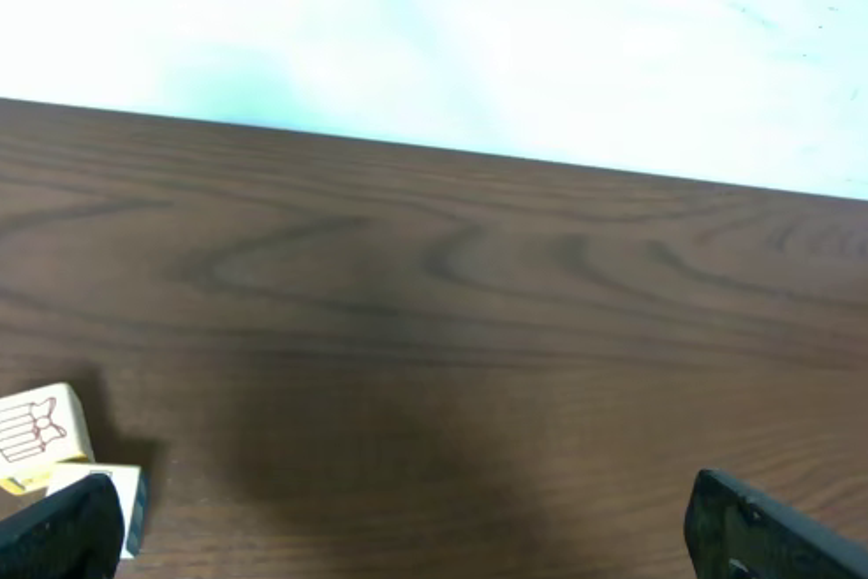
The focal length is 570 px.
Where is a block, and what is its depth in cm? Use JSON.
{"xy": [36, 432], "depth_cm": 21.4}
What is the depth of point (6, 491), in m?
0.228
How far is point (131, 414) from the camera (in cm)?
25.5
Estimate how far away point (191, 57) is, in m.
0.290
